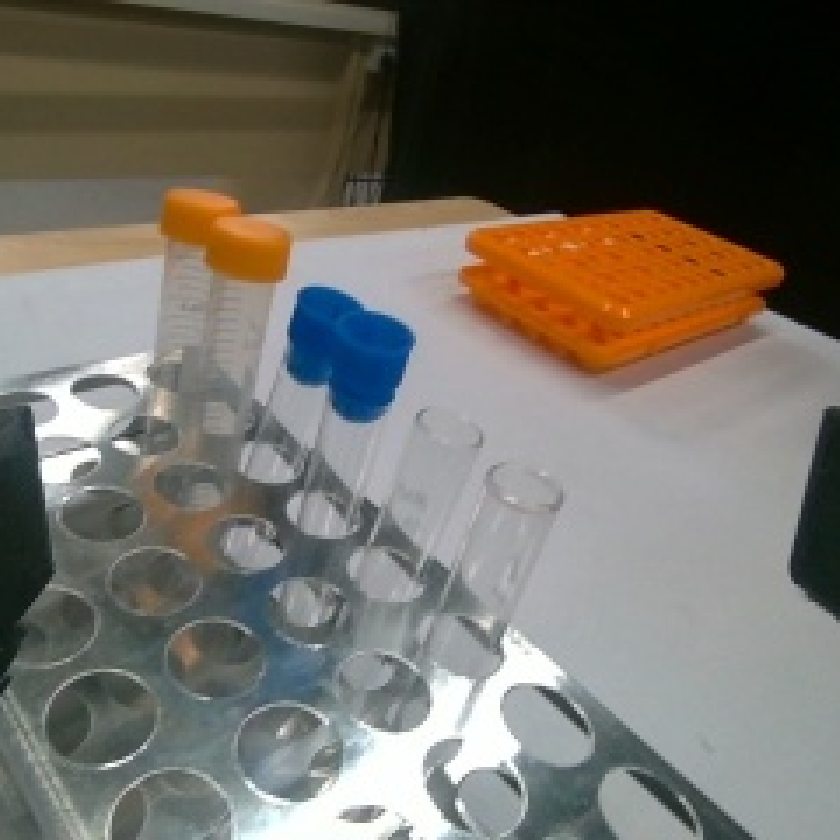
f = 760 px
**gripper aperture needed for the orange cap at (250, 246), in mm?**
20 millimeters.

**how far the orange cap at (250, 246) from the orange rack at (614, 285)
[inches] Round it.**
13 inches.

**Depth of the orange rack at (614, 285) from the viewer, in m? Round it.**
0.46 meters.

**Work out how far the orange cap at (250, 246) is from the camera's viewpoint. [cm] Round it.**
18 centimeters.

